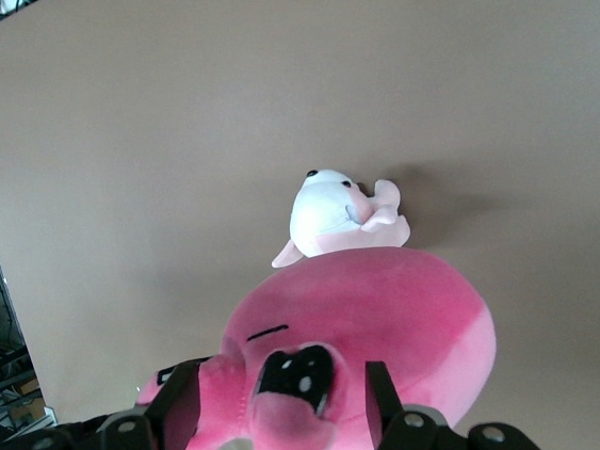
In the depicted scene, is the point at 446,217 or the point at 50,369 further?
the point at 50,369

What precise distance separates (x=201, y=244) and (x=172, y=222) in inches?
3.42

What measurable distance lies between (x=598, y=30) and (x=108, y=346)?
1.224 meters

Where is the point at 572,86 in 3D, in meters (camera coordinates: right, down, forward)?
(0.301, -0.152, 0.445)

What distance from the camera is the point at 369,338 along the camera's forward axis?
0.547 feet

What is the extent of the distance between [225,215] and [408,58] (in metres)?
0.420

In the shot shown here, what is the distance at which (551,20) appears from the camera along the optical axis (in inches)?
17.30

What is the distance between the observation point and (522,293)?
0.529 metres

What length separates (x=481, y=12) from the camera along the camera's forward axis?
0.472m

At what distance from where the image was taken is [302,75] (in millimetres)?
614

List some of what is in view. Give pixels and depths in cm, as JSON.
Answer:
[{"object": "toy", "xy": [402, 323], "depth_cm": 17.1}]

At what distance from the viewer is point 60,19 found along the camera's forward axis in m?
0.876

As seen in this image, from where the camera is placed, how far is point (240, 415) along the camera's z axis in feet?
0.509

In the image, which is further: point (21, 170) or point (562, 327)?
point (21, 170)

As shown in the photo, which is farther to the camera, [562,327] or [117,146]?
[117,146]

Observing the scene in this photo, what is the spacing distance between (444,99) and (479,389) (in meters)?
0.423

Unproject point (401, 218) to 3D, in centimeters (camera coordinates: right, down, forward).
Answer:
(14.1, -1.0, 57.2)

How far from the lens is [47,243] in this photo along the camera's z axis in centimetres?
116.0
